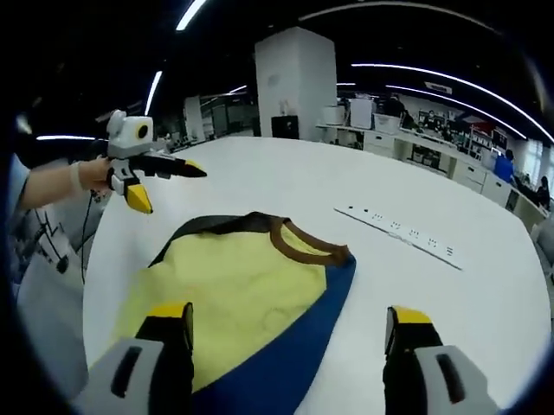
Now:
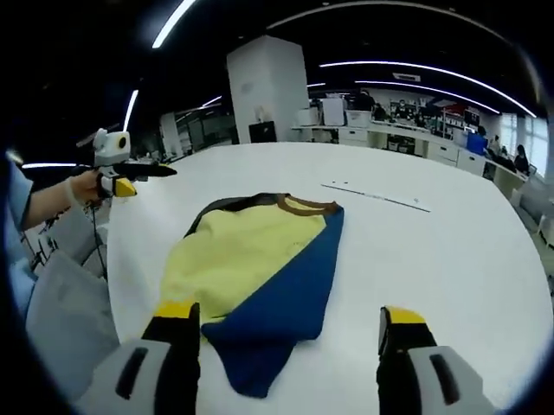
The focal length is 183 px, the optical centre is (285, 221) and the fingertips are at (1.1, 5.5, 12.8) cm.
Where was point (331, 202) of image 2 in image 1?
[341, 246]
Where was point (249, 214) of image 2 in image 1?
[231, 246]
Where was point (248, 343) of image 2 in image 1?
out of view
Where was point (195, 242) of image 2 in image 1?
[156, 278]
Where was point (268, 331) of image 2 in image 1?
out of view
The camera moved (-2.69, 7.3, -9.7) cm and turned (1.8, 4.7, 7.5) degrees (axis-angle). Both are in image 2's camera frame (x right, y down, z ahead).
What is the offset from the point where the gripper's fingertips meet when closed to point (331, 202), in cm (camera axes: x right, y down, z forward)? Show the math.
In image 1: (341, 246)
Lens distortion: small
With the camera's turn undone = (341, 246) rotated by (-1.8, -4.7, -7.5) degrees = (328, 245)
Disparity in y = 245 - 202 = 43 px
Pixels from centre = 245 - 221 = 24 px
Depth = (focal length * move down - pixels from centre * move ahead) / disparity = (183 * 7.3 - 24 * (-9.7)) / 43 = (1335.9 - (-232.8)) / 43 = 1568.7 / 43 = 36.5 cm
Right of the camera = (x - centre x) * depth / focal length = (331 - 285) * 36.5 / 183 = 9.2 cm
Down from the camera = (y - centre y) * depth / focal length = (202 - 221) * 36.5 / 183 = -3.8 cm
Offset = (right, down, depth) - fingertips = (9.2, -3.8, 36.5) - (1.1, 5.5, 12.8) = (8.1, -9.3, 23.7) cm
Would closing now pinch that exact spot? no
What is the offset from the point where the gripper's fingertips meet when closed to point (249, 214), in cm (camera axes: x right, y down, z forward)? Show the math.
In image 1: (231, 246)
Lens distortion: small
With the camera's turn undone = (231, 246) rotated by (-1.8, -4.7, -7.5) degrees = (218, 261)
Disparity in y = 261 - 214 = 47 px
Pixels from centre = 261 - 221 = 40 px
Depth = (focal length * move down - pixels from centre * move ahead) / disparity = (183 * 7.3 - 40 * (-9.7)) / 47 = (1335.9 - (-388)) / 47 = 1723.9 / 47 = 36.7 cm
Right of the camera ≈ -7.4 cm
Down from the camera ≈ -1.4 cm
Offset = (right, down, depth) - fingertips = (-7.4, -1.4, 36.7) - (1.1, 5.5, 12.8) = (-8.5, -6.9, 23.9) cm
Would closing now pinch that exact spot? no
